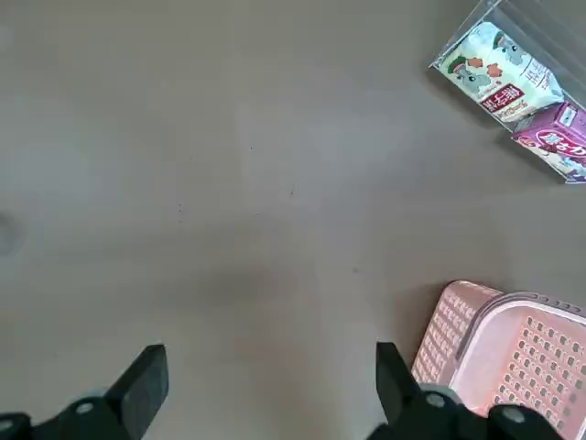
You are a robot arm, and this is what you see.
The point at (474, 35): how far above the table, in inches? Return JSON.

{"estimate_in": 4.6}

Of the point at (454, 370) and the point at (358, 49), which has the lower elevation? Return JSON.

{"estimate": "point at (358, 49)"}

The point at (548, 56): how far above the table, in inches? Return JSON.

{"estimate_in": 4.4}

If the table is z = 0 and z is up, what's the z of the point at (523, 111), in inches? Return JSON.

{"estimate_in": 3.1}

